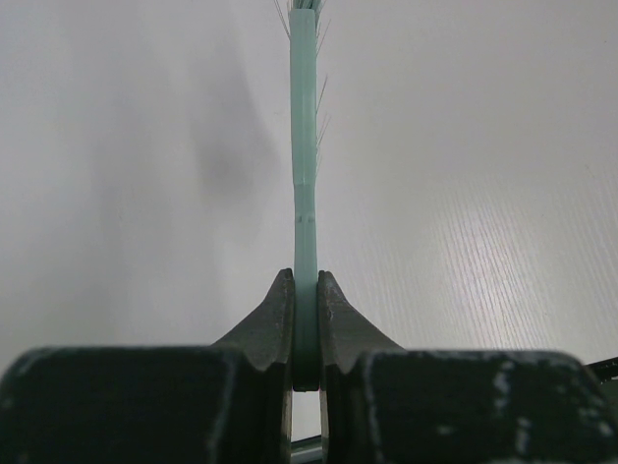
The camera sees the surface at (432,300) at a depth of 13.2 inches.
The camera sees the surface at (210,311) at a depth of 13.6 inches.
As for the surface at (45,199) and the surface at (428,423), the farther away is the surface at (45,199).
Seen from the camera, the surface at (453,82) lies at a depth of 13.7 inches.
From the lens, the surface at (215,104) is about 14.1 inches away.
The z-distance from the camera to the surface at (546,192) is 13.2 inches.
